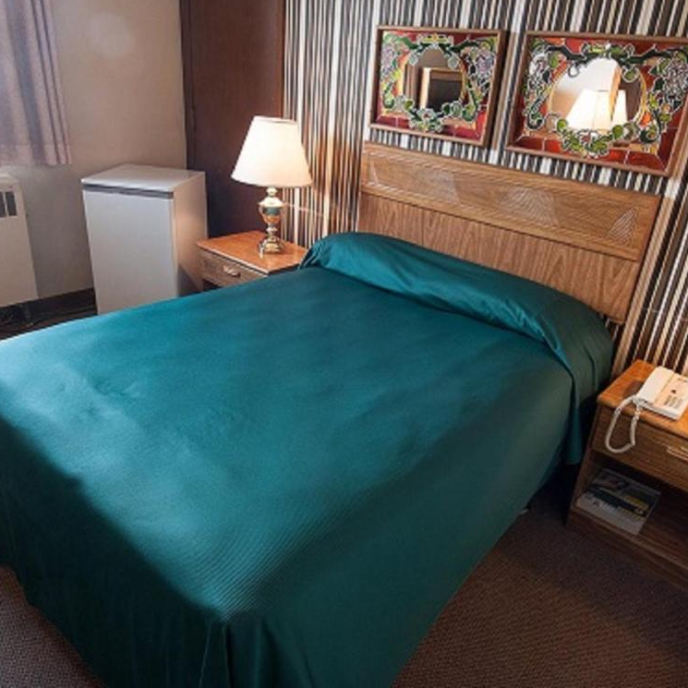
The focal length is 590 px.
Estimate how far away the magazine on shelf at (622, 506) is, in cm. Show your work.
Edges: (588, 485), (649, 515)
Physical size ≈ 23.4 cm
Size in pixels = √((649 - 588)² + (515 - 485)²) = 68 px
Depth = focal length · physical size / size in pixels = 590 · 23.4 / 68 = 203.0 cm
